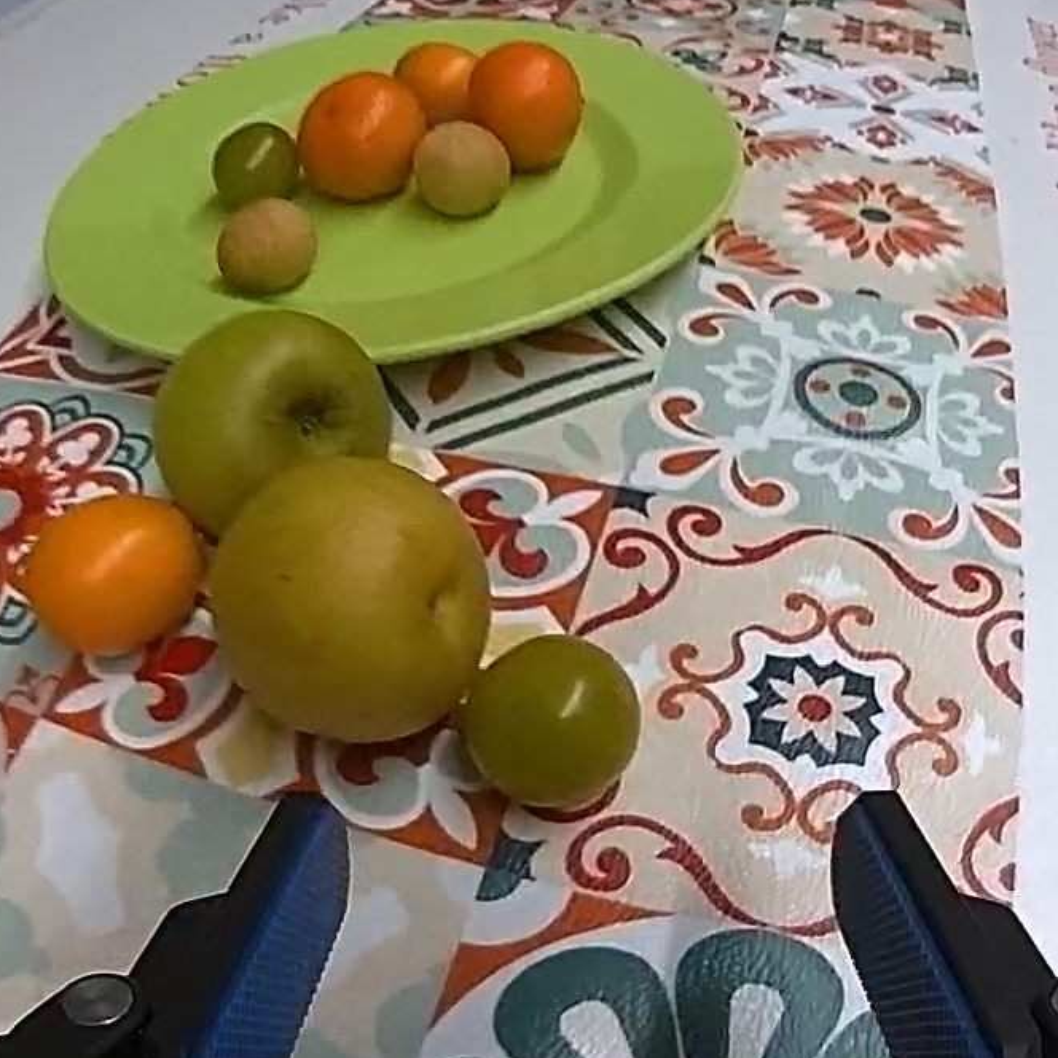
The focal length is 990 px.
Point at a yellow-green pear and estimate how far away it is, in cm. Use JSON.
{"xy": [354, 620], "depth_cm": 15.1}
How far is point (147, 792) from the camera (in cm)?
17.2
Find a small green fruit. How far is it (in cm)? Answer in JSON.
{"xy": [553, 719], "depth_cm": 15.9}
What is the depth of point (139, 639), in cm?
18.2
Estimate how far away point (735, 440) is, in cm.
23.2
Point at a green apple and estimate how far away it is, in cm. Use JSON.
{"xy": [274, 421], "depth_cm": 18.0}
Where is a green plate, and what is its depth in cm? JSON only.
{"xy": [625, 246], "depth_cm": 25.3}
